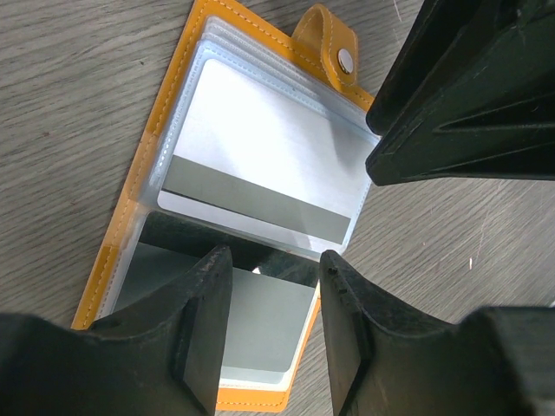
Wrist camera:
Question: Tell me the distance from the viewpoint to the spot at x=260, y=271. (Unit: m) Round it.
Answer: 0.16

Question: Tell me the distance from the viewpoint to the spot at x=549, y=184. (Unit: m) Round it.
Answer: 0.29

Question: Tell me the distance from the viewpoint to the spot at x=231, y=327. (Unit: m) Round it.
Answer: 0.16

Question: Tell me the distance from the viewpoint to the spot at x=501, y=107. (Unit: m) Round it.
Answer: 0.11

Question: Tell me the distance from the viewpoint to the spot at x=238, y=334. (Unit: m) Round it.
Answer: 0.16

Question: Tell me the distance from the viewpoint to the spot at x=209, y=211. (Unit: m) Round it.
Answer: 0.14

